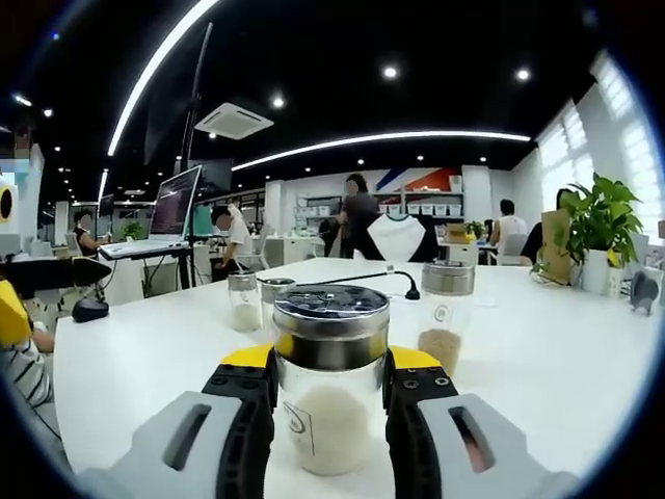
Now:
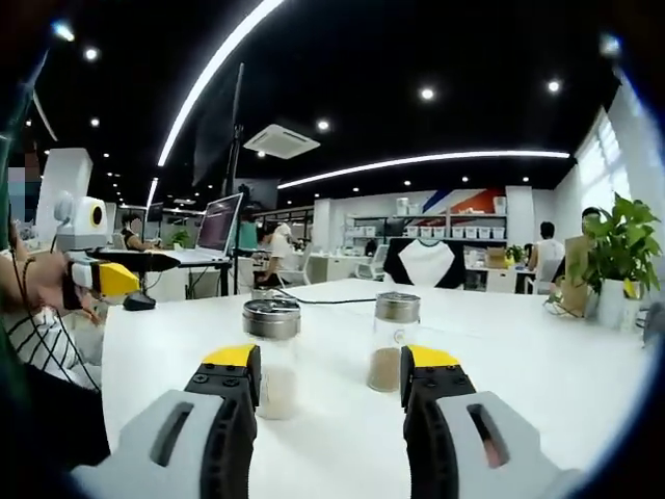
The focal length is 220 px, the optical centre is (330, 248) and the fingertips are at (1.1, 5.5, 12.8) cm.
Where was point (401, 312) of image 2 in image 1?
[459, 282]
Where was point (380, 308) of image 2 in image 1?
[427, 280]
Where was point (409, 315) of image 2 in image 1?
[467, 286]
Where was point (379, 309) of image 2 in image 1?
[426, 281]
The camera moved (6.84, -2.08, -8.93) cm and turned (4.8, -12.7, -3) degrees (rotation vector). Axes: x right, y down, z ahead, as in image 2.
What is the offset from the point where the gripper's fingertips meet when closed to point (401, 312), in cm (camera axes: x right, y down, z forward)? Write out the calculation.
Same point in image 1: (459, 282)
Lens distortion: too large to triangulate
Depth by eye ~ 22.5 cm
Right of the camera ~ 7.8 cm
Down from the camera ~ 7.0 cm
From the fingertips = (right, down, depth) - fingertips = (7.8, 7.0, 22.5) - (1.1, 5.5, 12.8) = (6.7, 1.5, 9.7) cm
Between the fingers? no
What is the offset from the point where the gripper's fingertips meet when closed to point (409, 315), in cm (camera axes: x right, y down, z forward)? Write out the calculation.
Same point in image 1: (467, 286)
Lens distortion: too large to triangulate
Depth by eye ~ 22.3 cm
Right of the camera ~ 8.7 cm
Down from the camera ~ 7.4 cm
From the fingertips = (right, down, depth) - fingertips = (8.7, 7.4, 22.3) - (1.1, 5.5, 12.8) = (7.6, 1.9, 9.5) cm
Between the fingers? no
